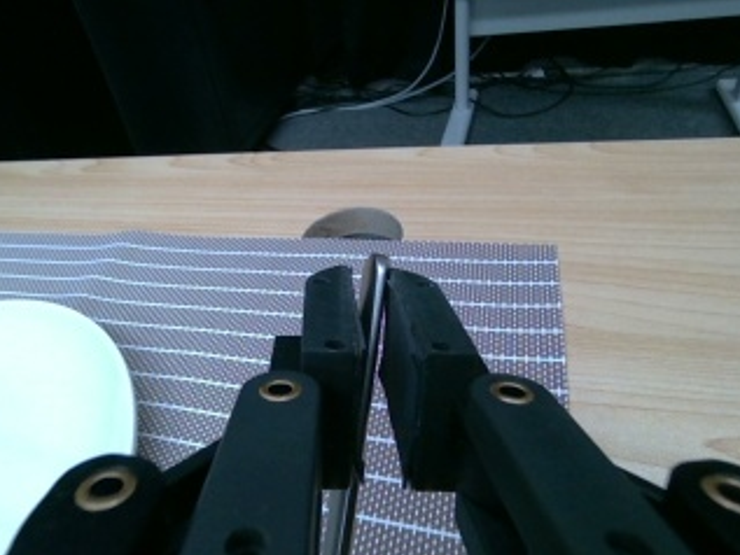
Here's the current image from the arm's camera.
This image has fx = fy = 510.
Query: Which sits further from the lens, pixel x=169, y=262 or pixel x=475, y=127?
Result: Out of pixel x=475, y=127 and pixel x=169, y=262, the one further from the camera is pixel x=475, y=127.
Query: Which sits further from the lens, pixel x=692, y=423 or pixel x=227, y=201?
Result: Out of pixel x=227, y=201 and pixel x=692, y=423, the one further from the camera is pixel x=227, y=201.
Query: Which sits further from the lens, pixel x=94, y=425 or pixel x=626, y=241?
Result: Out of pixel x=626, y=241 and pixel x=94, y=425, the one further from the camera is pixel x=626, y=241.
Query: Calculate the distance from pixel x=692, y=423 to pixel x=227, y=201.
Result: From pixel x=692, y=423 to pixel x=227, y=201 it is 0.238 m.
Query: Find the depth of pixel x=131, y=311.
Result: Seen from the camera, pixel x=131, y=311 lies at a depth of 0.229 m.
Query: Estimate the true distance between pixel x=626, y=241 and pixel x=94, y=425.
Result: The direct distance between pixel x=626, y=241 and pixel x=94, y=425 works out to 0.222 m.
